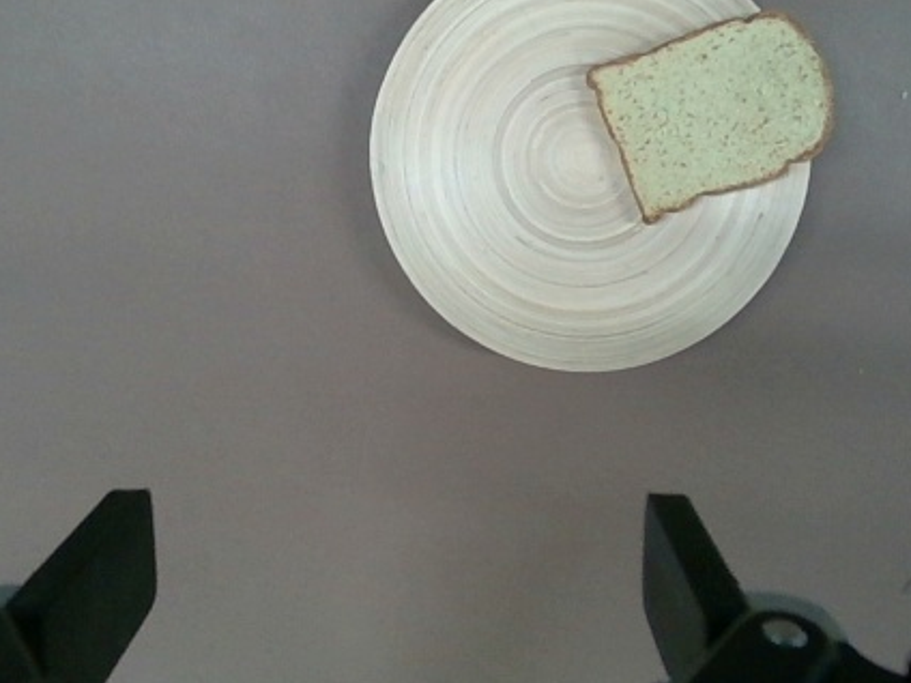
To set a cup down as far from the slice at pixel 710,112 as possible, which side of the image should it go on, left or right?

left

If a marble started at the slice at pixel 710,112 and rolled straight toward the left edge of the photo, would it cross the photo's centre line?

yes

